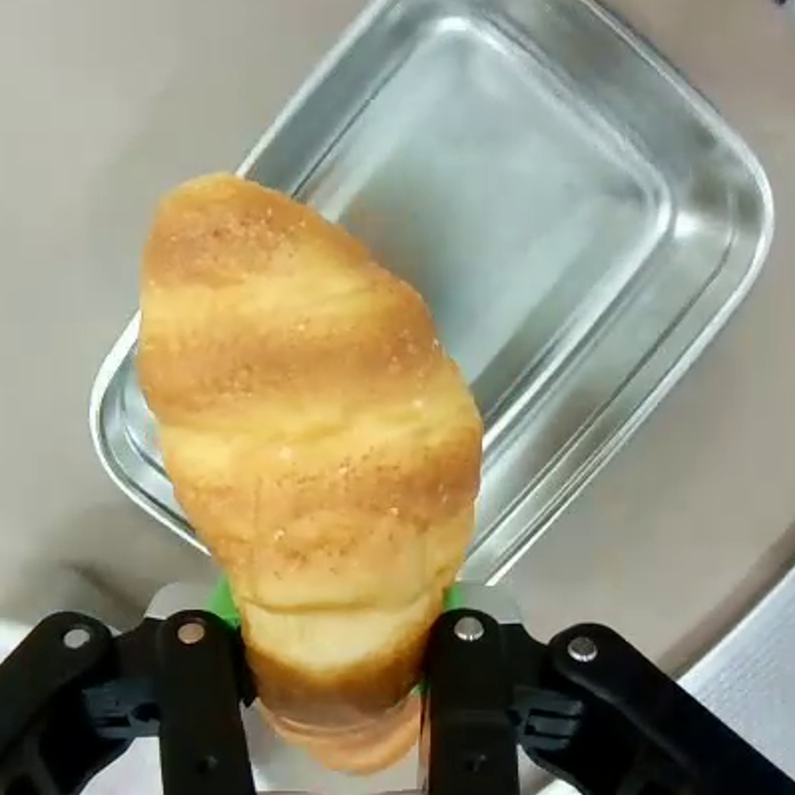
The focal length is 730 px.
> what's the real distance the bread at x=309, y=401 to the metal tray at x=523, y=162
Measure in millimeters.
151 mm
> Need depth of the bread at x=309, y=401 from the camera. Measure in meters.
0.100 m
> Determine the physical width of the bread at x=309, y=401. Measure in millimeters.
48 mm
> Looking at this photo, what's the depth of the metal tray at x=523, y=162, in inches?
8.7 in
